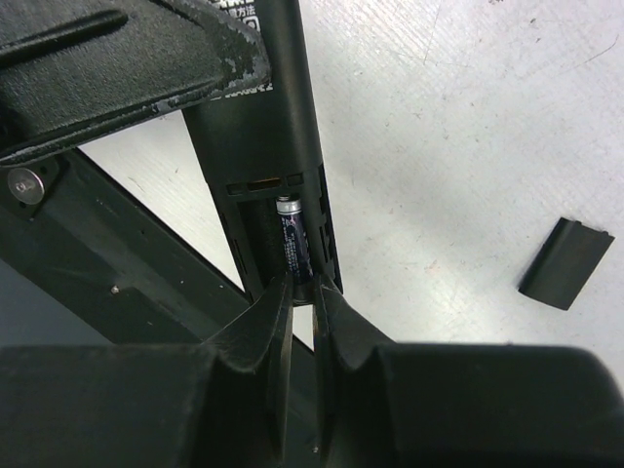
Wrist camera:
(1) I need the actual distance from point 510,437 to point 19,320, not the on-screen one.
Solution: 449 mm.
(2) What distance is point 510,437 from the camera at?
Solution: 30 mm.
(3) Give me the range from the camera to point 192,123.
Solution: 114 mm.
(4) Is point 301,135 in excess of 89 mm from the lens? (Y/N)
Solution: Y.
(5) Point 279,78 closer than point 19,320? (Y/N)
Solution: Y.
